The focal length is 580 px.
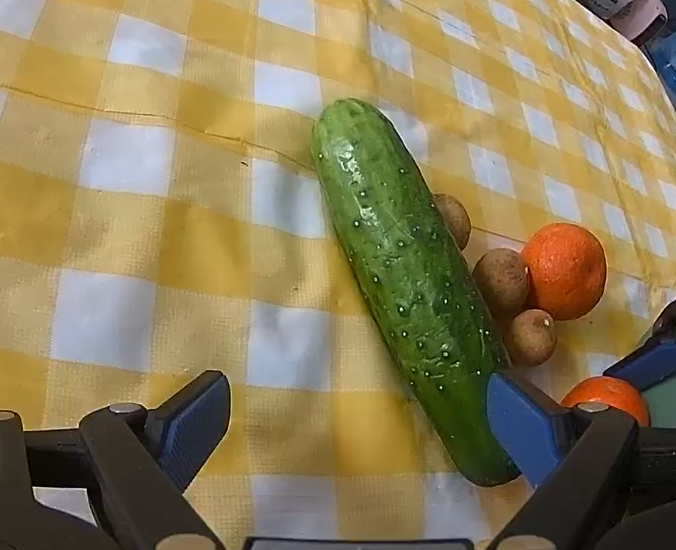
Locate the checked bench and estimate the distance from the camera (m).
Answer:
(44, 51), 0.180 m

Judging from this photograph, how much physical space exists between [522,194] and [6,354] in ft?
0.87

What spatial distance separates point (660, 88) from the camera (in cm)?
57.3

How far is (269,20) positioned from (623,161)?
0.31 metres

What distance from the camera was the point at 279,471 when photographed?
17.2 centimetres

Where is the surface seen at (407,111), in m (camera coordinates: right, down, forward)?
(0.034, -0.081, 0.279)

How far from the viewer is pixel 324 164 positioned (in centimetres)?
21.3

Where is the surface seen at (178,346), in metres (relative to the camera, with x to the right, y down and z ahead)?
(-0.048, 0.022, 0.171)

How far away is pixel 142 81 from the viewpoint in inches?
7.82

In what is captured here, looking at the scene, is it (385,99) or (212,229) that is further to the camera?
(385,99)

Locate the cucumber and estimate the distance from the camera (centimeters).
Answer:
(410, 284), 19.4 centimeters

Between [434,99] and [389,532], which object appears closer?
[389,532]

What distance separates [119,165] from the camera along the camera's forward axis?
0.595 feet

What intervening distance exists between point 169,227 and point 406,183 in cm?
8.4

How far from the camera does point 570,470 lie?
0.08 meters

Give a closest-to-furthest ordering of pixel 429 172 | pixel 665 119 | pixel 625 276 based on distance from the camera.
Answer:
pixel 429 172
pixel 625 276
pixel 665 119

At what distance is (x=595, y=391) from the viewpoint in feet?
0.74

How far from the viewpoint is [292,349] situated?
0.627 ft

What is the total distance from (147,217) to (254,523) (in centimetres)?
10.1

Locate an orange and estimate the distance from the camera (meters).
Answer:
[563,269], 0.244 meters
